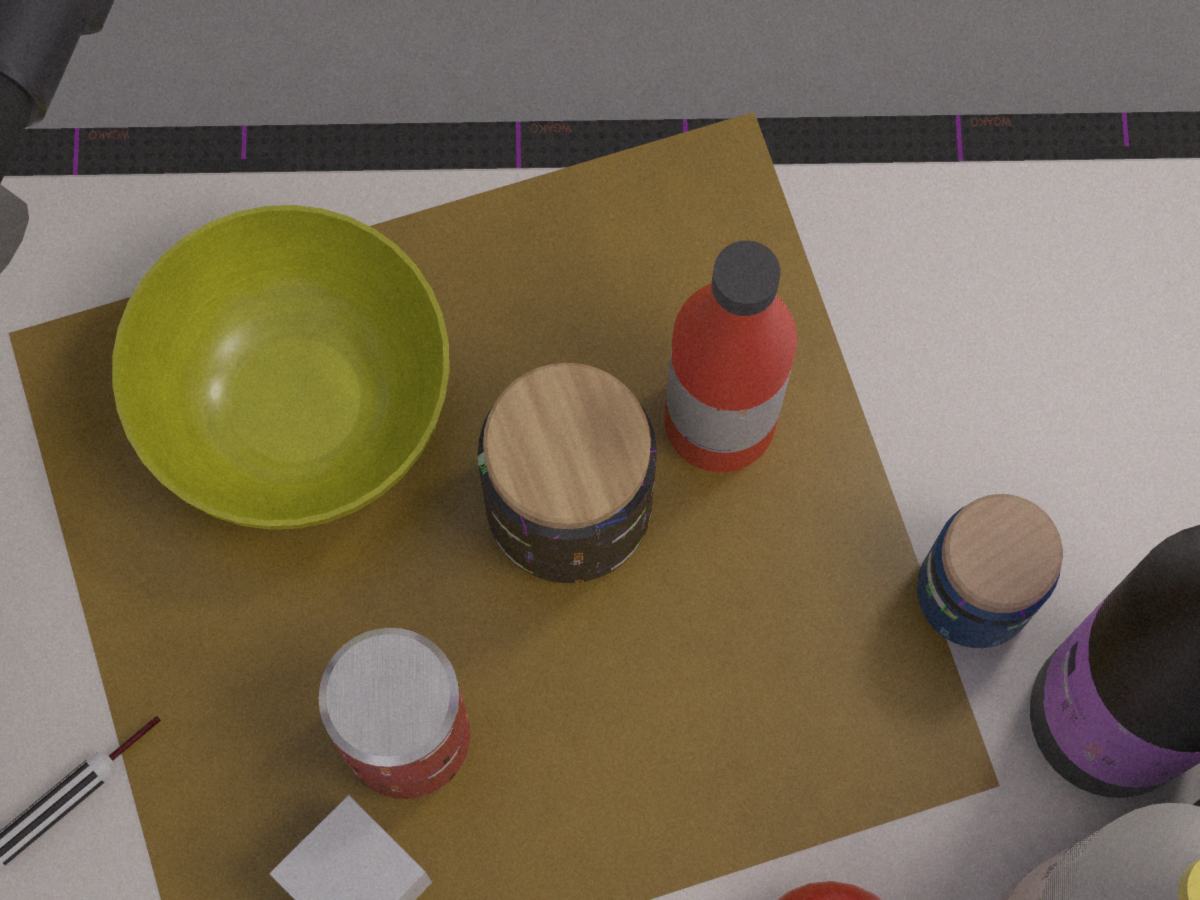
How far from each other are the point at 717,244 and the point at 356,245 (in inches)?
7.86

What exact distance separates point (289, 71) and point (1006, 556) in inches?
36.54

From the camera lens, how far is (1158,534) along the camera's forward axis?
4.245 ft

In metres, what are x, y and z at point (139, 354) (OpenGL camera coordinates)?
(-0.239, 0.050, -1.270)

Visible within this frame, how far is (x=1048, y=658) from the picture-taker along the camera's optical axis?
1263 millimetres

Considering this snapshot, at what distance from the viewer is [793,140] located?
79.80 inches

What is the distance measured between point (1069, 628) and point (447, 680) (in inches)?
13.57

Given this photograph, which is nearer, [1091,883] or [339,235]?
[1091,883]

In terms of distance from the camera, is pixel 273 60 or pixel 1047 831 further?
pixel 273 60

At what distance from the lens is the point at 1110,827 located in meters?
1.018

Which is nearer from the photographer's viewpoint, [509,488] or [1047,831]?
[509,488]

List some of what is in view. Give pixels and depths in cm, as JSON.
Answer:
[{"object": "jar", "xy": [990, 570], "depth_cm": 119.0}, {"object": "block", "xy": [350, 862], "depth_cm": 119.2}]

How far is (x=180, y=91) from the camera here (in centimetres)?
196.1

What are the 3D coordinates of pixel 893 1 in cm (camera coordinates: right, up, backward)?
(22.0, 33.6, -182.7)

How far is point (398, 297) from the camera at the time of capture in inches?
50.76

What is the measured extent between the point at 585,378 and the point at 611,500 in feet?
0.205

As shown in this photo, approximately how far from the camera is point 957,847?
124.9cm

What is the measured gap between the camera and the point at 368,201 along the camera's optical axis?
1343 millimetres
